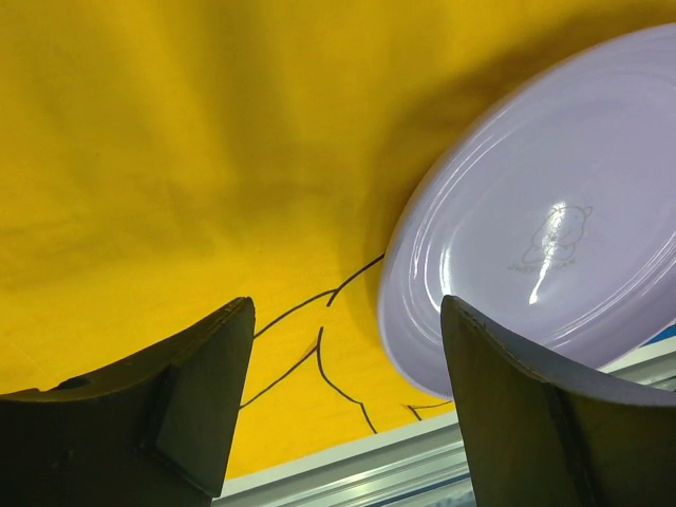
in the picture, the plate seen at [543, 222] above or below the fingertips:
Above
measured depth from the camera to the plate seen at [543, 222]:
20 centimeters
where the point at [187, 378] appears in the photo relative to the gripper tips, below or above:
Below
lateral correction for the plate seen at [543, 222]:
Right
